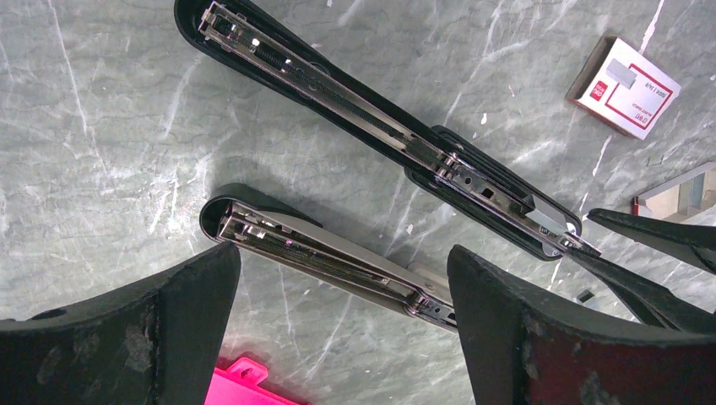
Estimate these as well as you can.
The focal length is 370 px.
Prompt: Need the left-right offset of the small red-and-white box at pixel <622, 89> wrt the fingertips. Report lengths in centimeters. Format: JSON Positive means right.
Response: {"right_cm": 16.8}

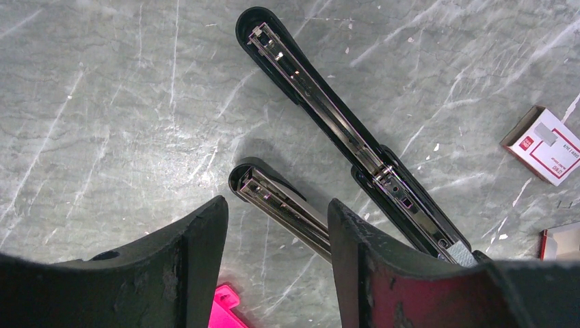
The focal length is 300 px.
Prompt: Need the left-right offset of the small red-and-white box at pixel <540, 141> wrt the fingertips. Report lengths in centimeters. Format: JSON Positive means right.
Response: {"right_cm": 21.0}

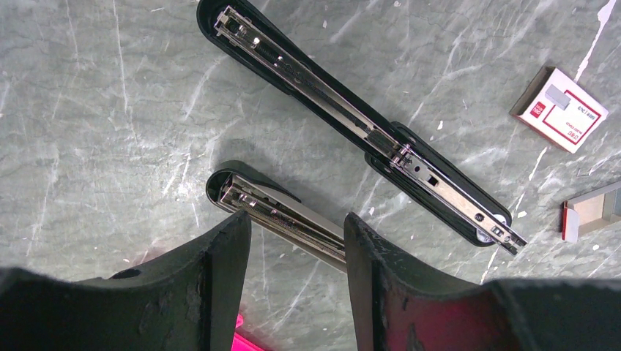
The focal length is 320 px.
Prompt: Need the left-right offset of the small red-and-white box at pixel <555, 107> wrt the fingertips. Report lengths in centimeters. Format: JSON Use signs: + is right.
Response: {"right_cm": 18.6}

